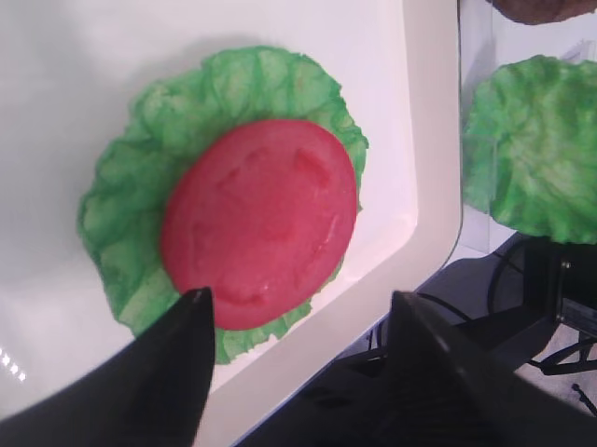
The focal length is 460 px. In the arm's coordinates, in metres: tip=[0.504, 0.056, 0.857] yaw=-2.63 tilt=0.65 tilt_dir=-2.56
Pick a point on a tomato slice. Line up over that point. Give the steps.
Tomato slice: pixel (261, 222)
Going straight down, the gripper lands at: (219, 249)
Offset right in the image ≈ 0.016 m
Offset up in the image ≈ 0.007 m
Image right, in the arm's axes = (cos(yaw), sin(yaw)) = (cos(-2.63), sin(-2.63)) = (-0.872, -0.490)
Image up, in the arm's axes = (-sin(yaw), cos(yaw)) = (0.490, -0.872)
Move = offset right × image right + offset up × image up = 0.016 × (-0.872, -0.490) + 0.007 × (0.490, -0.872) = (-0.011, -0.014) m
New position = tip + move = (0.504, 0.056) + (-0.011, -0.014) = (0.493, 0.042) m
Length of the move = √((-0.011)² + (-0.014)²) = 0.018 m
Lined up before the move (within 0.02 m)? 0.018 < 0.02, so yes
